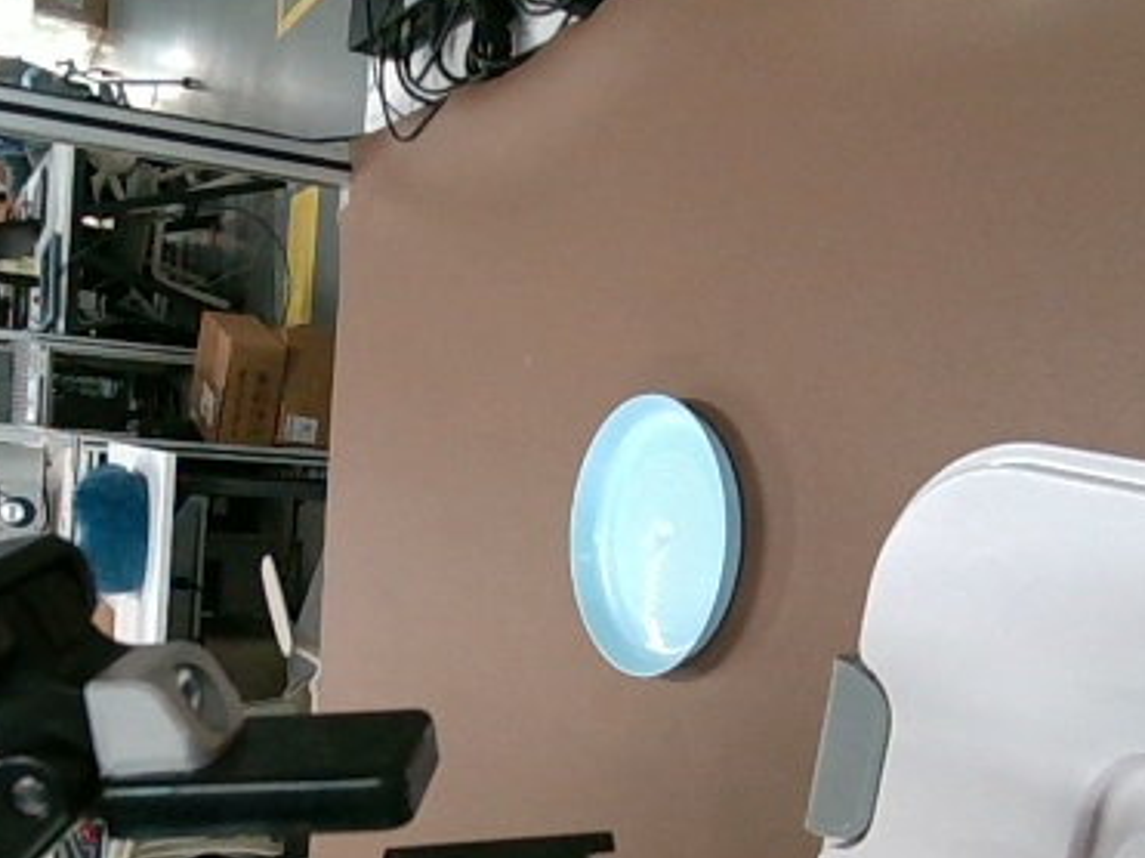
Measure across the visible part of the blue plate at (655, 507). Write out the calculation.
Actual span ≈ 17.9 cm
Opposite edges: (655, 396), (655, 674)
Apparent span = 674 − 396 = 278 px
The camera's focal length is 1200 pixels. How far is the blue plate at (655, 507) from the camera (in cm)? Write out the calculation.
Distance from the camera = focal length × actual span ÷ apparent span = 1200 × 17.9 ÷ 278 = 77.3 cm
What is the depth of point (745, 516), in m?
0.719
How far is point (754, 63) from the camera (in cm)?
72.7
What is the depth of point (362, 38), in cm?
126.2
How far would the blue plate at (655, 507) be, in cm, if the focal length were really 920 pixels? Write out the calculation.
Distance from the camera = focal length × actual span ÷ apparent span = 920 × 17.9 ÷ 278 = 59.2 cm
